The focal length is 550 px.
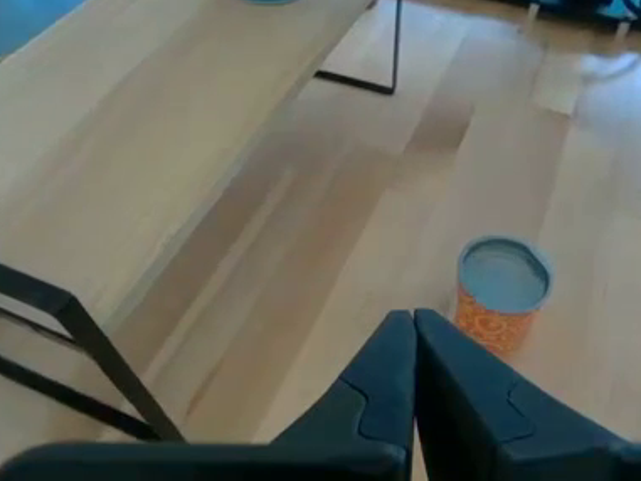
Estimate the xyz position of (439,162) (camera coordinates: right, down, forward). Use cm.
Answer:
(11.4, -7.4, 51.1)

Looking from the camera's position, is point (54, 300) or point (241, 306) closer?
point (54, 300)

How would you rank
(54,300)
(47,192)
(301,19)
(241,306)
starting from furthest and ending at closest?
(241,306) > (301,19) > (47,192) > (54,300)

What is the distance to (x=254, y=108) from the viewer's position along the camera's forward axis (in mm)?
337

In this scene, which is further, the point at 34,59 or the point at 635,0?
the point at 635,0

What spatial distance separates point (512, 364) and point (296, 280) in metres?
0.176

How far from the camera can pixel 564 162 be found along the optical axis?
50.5cm

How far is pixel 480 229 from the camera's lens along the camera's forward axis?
1.511ft

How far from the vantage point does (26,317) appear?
0.237 metres

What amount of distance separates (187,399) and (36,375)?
11.1cm

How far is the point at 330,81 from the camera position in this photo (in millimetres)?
593

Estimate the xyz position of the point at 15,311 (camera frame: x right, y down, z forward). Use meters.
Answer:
(-0.129, 0.030, 0.238)

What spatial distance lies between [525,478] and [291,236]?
42.0cm

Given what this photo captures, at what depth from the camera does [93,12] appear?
408mm

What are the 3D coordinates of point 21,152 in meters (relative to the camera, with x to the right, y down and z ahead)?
(-0.169, -0.050, 0.319)

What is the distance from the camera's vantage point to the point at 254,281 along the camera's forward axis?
0.439 m

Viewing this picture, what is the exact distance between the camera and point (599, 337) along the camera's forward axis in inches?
15.49

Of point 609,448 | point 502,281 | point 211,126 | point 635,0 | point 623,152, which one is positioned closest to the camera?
point 609,448

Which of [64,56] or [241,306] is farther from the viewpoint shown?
[241,306]

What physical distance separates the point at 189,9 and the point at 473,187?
27.9cm

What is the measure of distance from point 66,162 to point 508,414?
1.001 feet

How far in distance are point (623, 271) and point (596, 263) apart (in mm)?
22

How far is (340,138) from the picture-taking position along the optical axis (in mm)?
536
